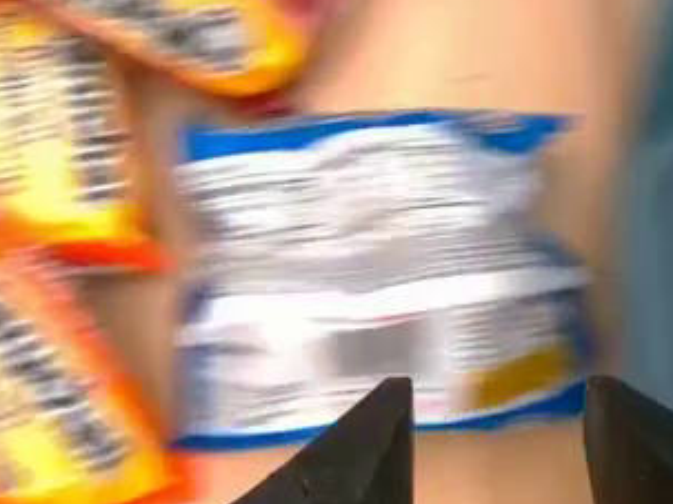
Prompt: What distance is there between the surface at (123, 23) and the surface at (563, 14)?
Response: Between the surface at (123, 23) and the surface at (563, 14), the distance is 6.1 in.

Prompt: Camera-wise, the surface at (47, 382) or the surface at (509, 94), which is closer?
Response: Between the surface at (47, 382) and the surface at (509, 94), the lens is nearest to the surface at (47, 382).

Prompt: Quick sanity check: the surface at (578, 327) more than 4 in out from the camera? (yes/no)
Response: Yes

Prompt: For the surface at (516, 54) and the surface at (387, 482), whose distance to the camera is larger?
Response: Seen from the camera, of the surface at (516, 54) and the surface at (387, 482) the further one is the surface at (516, 54).

Prompt: please estimate depth for the surface at (563, 14)
Response: The depth of the surface at (563, 14) is 10.4 in.

Prompt: If I drew a straight line from the surface at (578, 327) to the surface at (387, 482), how long would it be?
Response: The distance from the surface at (578, 327) to the surface at (387, 482) is 6.6 in.

